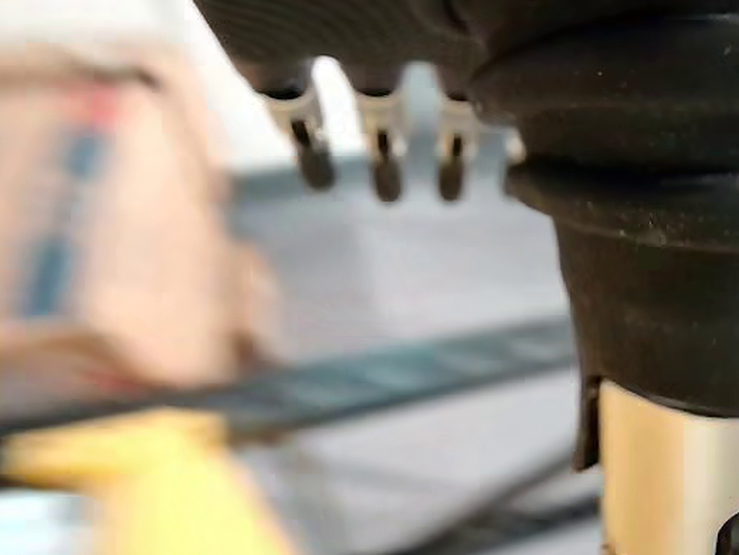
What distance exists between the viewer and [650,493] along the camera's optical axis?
64 millimetres

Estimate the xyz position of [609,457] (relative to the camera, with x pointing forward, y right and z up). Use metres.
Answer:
(0.069, 0.041, -0.031)

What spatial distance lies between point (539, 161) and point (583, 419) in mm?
45

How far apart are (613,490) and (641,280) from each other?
4.0 centimetres

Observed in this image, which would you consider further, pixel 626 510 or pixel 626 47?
pixel 626 510

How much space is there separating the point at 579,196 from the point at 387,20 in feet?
0.17

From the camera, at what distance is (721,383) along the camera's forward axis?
0.172ft

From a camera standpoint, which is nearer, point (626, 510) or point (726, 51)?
point (726, 51)

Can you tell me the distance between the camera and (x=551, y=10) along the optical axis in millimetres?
50

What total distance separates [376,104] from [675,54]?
0.10m

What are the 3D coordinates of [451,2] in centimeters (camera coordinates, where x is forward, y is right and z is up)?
(6.3, 1.2, 4.1)

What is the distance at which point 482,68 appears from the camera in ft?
0.21

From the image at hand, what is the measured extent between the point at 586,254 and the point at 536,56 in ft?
0.09

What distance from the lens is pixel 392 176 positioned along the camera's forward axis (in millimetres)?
178

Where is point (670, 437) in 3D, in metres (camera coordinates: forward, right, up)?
(0.059, 0.044, -0.023)

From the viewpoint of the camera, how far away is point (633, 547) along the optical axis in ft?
0.23

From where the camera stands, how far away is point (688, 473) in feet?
0.19

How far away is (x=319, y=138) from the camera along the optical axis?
165 millimetres

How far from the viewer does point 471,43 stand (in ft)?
0.27

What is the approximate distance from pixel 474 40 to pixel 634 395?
0.207 feet
